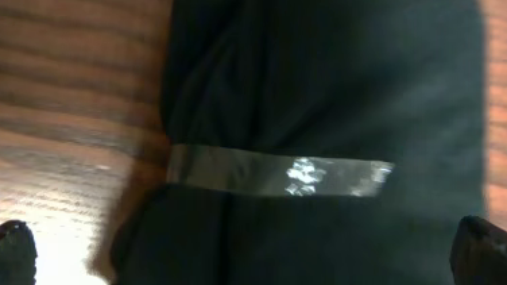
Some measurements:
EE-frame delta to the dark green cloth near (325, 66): 2.9 cm to the right, 1.8 cm up and 5.4 cm forward
